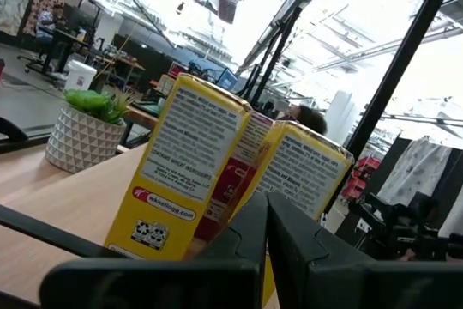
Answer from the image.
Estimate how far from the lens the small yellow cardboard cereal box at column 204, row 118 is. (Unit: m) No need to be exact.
0.15 meters

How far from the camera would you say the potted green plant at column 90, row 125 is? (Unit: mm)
563 millimeters

